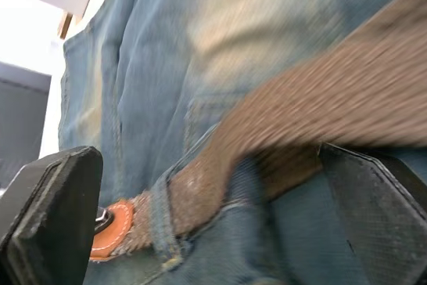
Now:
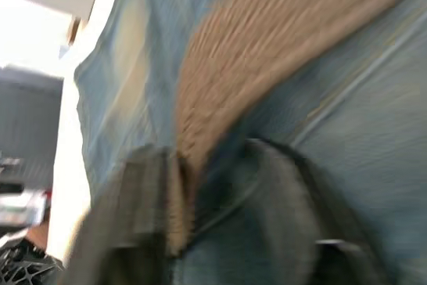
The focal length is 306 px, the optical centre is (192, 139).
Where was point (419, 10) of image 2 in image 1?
out of view
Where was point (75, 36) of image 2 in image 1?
[67, 31]
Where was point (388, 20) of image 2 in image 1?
out of view
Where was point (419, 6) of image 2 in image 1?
out of view
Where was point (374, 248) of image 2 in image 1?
on the gripper
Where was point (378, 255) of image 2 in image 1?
on the gripper
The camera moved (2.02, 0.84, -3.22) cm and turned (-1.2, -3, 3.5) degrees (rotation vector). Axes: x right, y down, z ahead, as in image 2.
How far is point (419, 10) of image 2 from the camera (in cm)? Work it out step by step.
Match in image 1: out of view, so can't triangulate
Estimated depth ≈ 6.8 cm
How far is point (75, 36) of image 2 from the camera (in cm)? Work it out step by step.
Match in image 1: (67, 31)
Lens distortion: small
Corrected for the turn = (67, 31) rotated by (1.2, 3, -3.5) degrees = (78, 33)
Disparity in x = 78 − 75 = 3 px, too small to triangulate
Estimated depth ≈ 72.5 cm
